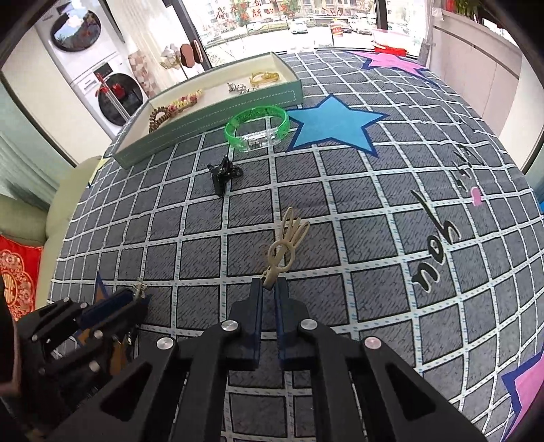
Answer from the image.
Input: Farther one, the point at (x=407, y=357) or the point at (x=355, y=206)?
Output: The point at (x=355, y=206)
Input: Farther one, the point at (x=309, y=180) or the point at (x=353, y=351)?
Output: The point at (x=309, y=180)
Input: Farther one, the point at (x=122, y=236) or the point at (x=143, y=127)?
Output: The point at (x=143, y=127)
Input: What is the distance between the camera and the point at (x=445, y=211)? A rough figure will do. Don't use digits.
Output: One hundred twenty-seven millimetres
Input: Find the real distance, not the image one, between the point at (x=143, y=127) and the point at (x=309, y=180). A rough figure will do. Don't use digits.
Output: Three hundred sixty-two millimetres
